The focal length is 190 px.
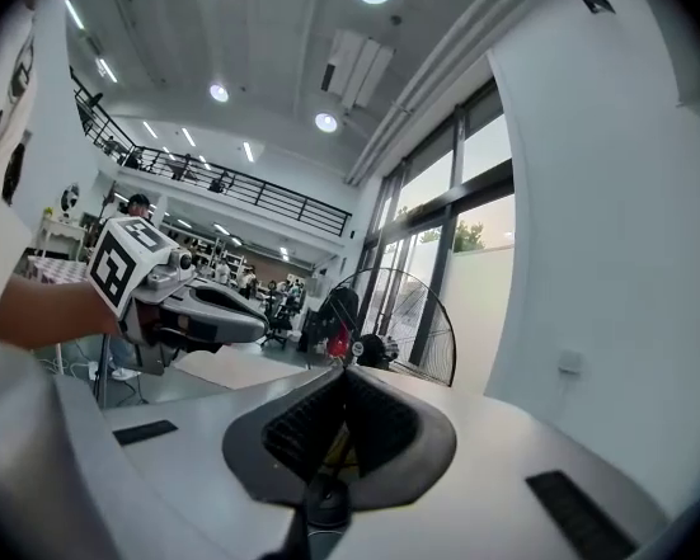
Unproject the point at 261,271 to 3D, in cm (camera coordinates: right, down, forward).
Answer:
(-246.8, -23.9, 504.4)

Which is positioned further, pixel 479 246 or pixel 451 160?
pixel 451 160

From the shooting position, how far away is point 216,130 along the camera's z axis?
137.69 inches

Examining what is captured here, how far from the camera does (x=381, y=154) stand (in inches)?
158.66

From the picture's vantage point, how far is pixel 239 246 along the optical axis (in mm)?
4925

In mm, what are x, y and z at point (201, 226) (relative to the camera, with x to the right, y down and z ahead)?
(-4215, -1493, 4529)

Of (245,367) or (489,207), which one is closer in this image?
(489,207)

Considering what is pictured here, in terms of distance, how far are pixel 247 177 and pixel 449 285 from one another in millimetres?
5237

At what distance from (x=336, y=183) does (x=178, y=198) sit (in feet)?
13.94

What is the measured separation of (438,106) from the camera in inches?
89.95

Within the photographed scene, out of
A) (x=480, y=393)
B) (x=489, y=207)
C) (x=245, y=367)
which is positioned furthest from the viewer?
(x=245, y=367)

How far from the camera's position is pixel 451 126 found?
242.0 cm

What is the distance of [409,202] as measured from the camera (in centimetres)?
304.3

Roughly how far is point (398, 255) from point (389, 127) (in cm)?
276.1

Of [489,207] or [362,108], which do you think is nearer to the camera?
[489,207]

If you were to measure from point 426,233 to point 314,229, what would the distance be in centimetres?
323.7

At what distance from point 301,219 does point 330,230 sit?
0.83 m

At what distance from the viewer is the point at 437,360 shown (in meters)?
1.60

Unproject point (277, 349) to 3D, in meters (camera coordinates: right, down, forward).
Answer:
(-1.243, 1.210, 3.098)

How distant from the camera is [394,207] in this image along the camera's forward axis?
3618mm

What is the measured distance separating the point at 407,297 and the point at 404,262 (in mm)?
594

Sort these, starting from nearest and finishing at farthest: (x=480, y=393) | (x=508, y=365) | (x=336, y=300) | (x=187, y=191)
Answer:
(x=508, y=365) < (x=480, y=393) < (x=336, y=300) < (x=187, y=191)

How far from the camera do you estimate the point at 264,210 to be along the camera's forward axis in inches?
175.11
